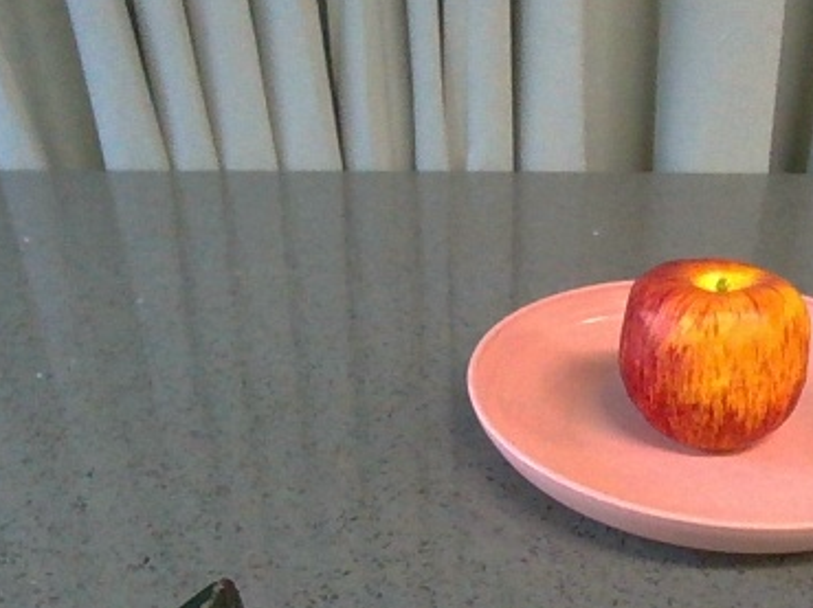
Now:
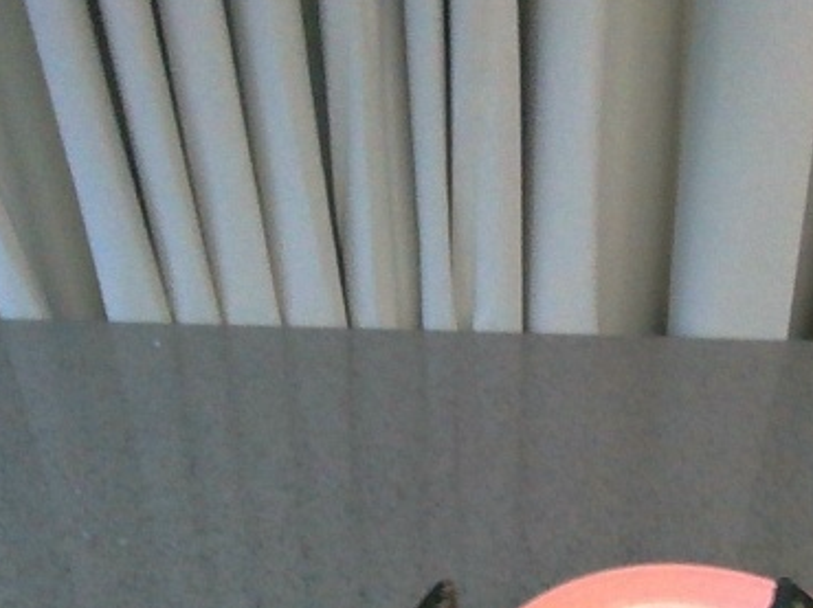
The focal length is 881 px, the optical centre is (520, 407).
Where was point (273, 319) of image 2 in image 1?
[271, 165]
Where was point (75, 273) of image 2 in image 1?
[75, 132]
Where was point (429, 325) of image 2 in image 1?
[423, 168]
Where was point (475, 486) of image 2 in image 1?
[478, 270]
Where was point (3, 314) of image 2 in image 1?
[2, 167]
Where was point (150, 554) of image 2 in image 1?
[167, 319]
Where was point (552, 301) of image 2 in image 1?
[541, 146]
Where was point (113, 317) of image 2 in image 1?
[113, 167]
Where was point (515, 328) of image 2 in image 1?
[506, 168]
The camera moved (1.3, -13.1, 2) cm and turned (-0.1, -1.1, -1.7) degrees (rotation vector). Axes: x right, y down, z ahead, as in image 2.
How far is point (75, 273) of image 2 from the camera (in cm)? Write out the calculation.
Match in image 1: (75, 132)
Lens distortion: small
Without the rotation = (75, 132) rotated by (0.1, 1.1, 1.7) degrees = (104, 120)
Shift in y = 120 - 273 = -153 px
Pixels from centre = 120 - 407 = -287 px
Depth = (focal length · move down - pixels from centre · move ahead) / shift = (881 · (-13.1) - (-287) · 2) / (-153) = (-11541.1 - (-574)) / (-153) = -10967.1 / (-153) = 71.7 cm
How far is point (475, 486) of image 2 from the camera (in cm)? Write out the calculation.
Match in image 1: (478, 270)
Lens distortion: small
Without the rotation = (478, 270) rotated by (0.1, 1.1, 1.7) degrees = (499, 268)
Shift in y = 268 - 486 = -218 px
Pixels from centre = 268 - 407 = -139 px
Depth = (focal length · move down - pixels from centre · move ahead) / shift = (881 · (-13.1) - (-139) · 2) / (-218) = (-11541.1 - (-278)) / (-218) = -11263.1 / (-218) = 51.7 cm
